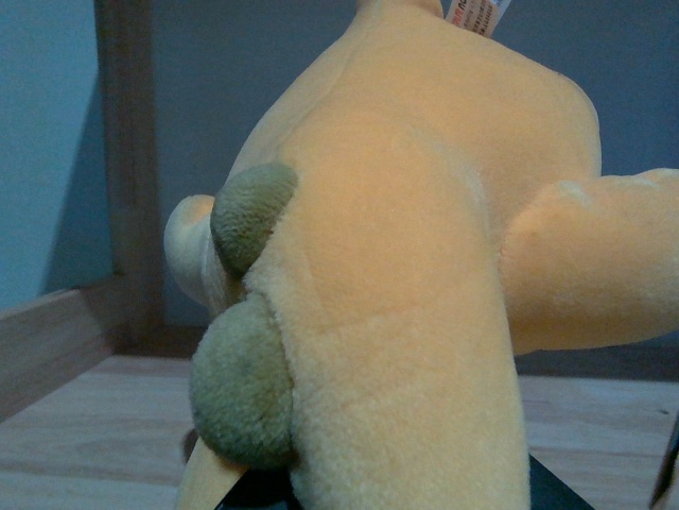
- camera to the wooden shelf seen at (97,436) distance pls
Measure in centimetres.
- I'd estimate 28.0 centimetres.
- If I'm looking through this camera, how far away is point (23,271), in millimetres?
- I'd say 527 millimetres.
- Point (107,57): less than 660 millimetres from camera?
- yes
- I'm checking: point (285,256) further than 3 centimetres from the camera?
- yes
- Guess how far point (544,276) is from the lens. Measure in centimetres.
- I'd say 10.1 centimetres.
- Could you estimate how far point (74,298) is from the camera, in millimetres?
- 354 millimetres, roughly.
